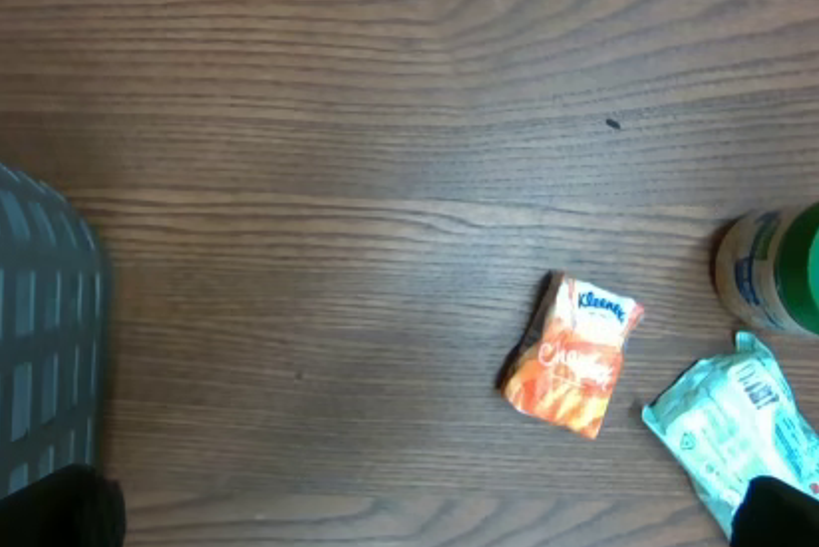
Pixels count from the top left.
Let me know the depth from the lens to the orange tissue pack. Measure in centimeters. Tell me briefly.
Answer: Maybe 32.5 centimeters.
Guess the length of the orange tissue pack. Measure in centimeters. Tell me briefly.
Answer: I'd put the orange tissue pack at 7.3 centimeters.
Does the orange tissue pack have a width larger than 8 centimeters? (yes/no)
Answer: no
